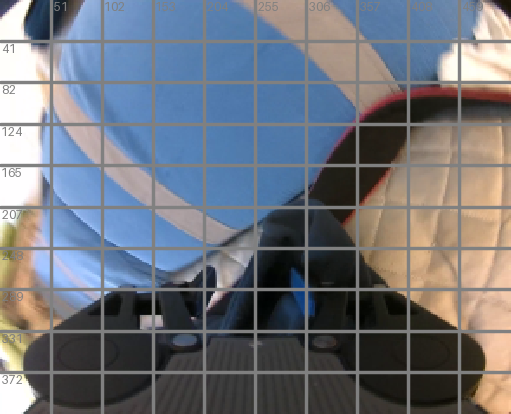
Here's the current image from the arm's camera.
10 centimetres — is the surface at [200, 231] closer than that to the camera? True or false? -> false
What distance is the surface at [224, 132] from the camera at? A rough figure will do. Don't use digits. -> seventeen centimetres
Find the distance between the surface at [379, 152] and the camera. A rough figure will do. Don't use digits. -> fourteen centimetres
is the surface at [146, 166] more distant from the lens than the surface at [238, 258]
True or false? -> false
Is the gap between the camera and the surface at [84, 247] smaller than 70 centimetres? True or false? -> true
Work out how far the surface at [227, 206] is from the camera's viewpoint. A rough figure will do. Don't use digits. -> twenty-two centimetres
